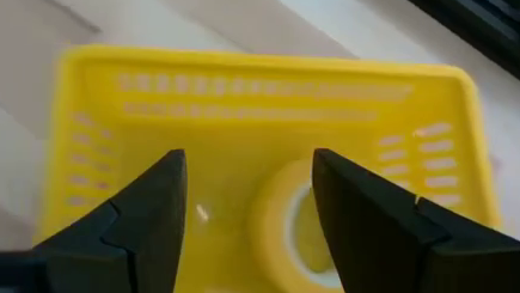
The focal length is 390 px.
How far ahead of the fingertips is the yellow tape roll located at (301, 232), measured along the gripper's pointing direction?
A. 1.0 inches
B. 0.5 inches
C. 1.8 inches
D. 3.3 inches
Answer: C.
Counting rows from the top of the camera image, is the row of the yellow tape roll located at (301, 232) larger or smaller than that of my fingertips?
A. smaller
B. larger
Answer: B.
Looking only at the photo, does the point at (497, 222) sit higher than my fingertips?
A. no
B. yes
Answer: A.
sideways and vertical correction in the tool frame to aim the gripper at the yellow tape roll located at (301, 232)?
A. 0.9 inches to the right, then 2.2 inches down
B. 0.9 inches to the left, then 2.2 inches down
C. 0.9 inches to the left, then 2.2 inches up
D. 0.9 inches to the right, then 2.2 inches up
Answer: A.
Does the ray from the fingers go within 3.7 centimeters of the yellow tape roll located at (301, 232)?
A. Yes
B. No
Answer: B.
